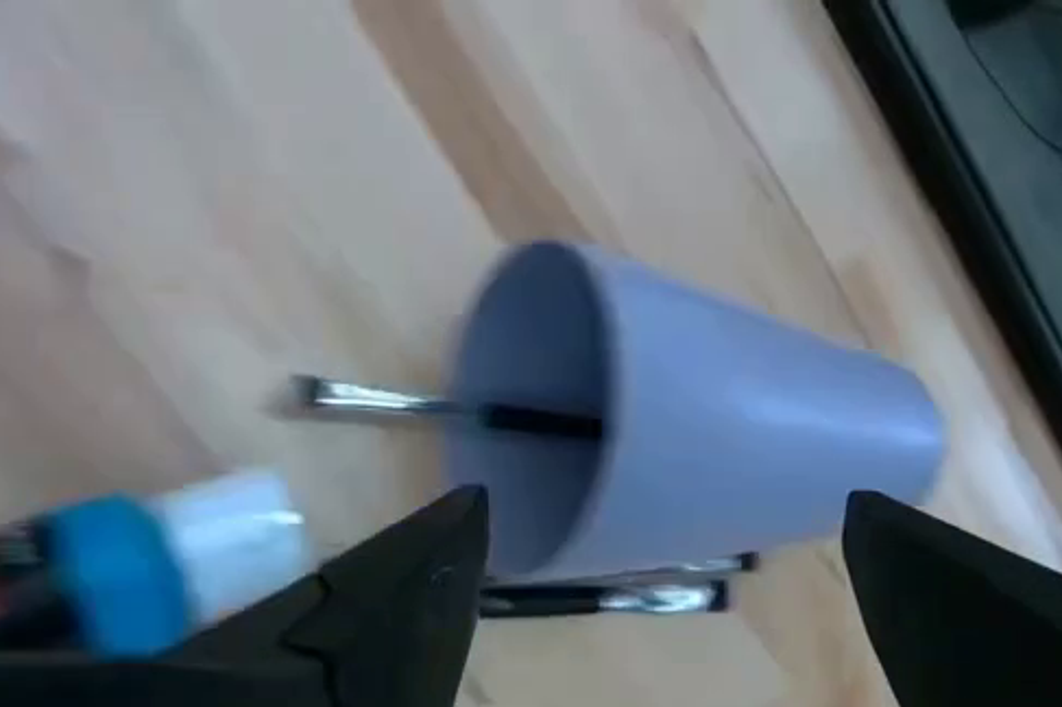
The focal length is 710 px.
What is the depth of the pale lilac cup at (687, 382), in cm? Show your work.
True span ≈ 6.1 cm
Opposite edges: (677, 283), (705, 557)
Apparent span = √((705 − 677)² + (557 − 283)²) = 275 px
Depth = focal length × true span / apparent span = 710 × 6.1 / 275 = 15.7 cm
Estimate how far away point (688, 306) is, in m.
0.154
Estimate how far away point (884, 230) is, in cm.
32.2
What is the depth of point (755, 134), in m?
0.285
